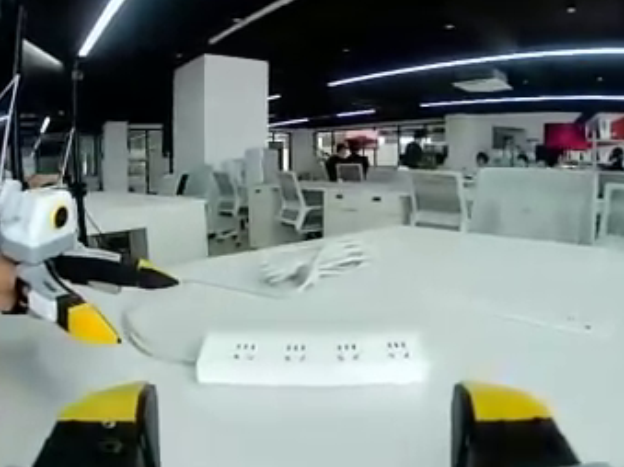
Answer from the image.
### How far back from the lens is the power strip at x=312, y=357 (m)? Just the number.
0.333

### What's the distance from my viewpoint to the spot at x=464, y=193 (m)? Just the number.
2.521

### In terms of distance from the camera, does the spot at x=610, y=216 exceed the spot at x=459, y=339? Answer yes or no.
Yes

